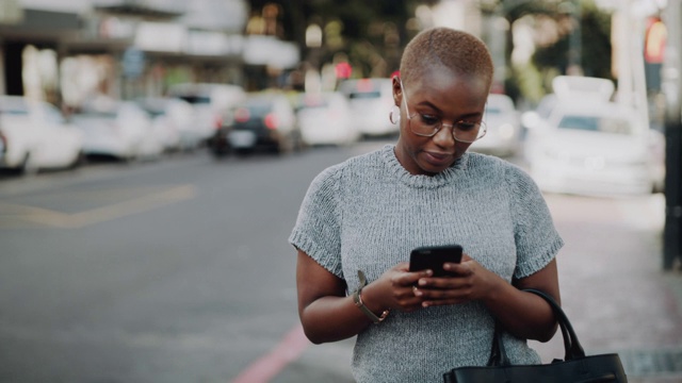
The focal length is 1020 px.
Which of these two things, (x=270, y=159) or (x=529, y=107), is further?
(x=529, y=107)

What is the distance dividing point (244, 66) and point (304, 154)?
29015mm

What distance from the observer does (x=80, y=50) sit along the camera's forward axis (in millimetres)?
38438

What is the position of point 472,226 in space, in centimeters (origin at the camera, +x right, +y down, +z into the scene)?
(30, 8, 231)

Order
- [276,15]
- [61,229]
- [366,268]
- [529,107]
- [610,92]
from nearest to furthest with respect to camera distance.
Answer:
1. [366,268]
2. [61,229]
3. [610,92]
4. [529,107]
5. [276,15]

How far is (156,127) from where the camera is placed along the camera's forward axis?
95.0 ft

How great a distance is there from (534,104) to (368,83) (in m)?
9.98

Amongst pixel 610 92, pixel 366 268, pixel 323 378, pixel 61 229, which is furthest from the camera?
pixel 610 92

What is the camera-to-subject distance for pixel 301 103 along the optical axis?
35.4 metres

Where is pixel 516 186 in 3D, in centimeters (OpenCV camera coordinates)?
(42, -1, 241)

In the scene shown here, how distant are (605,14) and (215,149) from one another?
92.9 ft

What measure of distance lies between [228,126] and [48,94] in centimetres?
944

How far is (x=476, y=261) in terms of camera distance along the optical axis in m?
2.27

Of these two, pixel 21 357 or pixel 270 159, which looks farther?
pixel 270 159

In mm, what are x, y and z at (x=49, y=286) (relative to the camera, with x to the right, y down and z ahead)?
(-2708, 886, 9445)

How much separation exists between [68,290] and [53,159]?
13.8 m

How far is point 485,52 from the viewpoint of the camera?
2334 millimetres

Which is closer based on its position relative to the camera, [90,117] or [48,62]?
[90,117]

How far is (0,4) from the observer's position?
27.3 metres

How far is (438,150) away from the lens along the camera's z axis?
2305 millimetres

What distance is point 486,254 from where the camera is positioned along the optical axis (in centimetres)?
229

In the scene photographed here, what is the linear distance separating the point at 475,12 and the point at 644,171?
51454 mm

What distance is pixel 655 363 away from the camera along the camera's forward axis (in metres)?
6.47
